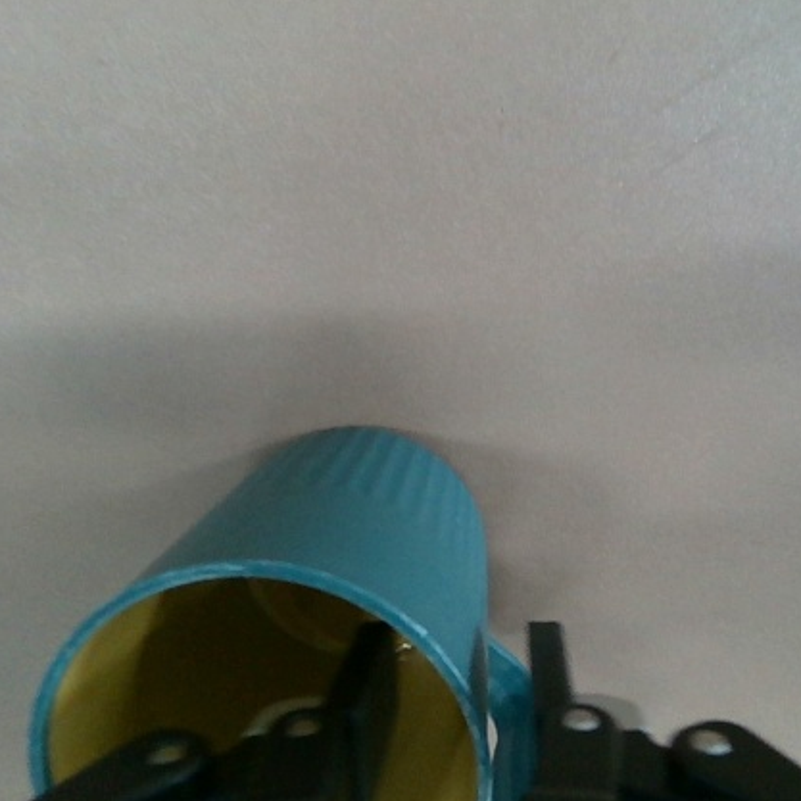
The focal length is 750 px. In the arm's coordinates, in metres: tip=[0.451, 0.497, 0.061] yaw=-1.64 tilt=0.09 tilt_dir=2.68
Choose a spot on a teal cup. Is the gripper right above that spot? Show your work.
Teal cup: at (360, 533)
Where the gripper would land: (475, 561)
Offset right in the picture ≈ -0.017 m
Offset up in the picture ≈ 0.035 m
Picture right, in the arm's axes = (cos(yaw), sin(yaw)) = (cos(-1.64), sin(-1.64)) = (-0.069, -0.998)
Picture up, in the arm's axes = (-sin(yaw), cos(yaw)) = (0.998, -0.069)
Move = offset right * picture right + offset up * picture up = -0.017 * (-0.069, -0.998) + 0.035 * (0.998, -0.069) = (0.036, 0.015) m
Target = tip + move = (0.451, 0.497) + (0.036, 0.015) = (0.487, 0.512) m
Distance to move = sqrt(0.036^2 + 0.015^2) = 0.039 m
Lined up (within 0.02 m)? 0.039 >= 0.02, so no
